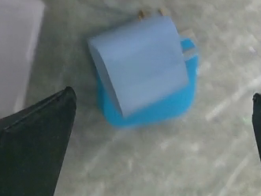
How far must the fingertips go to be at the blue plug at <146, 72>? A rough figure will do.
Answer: 2 cm
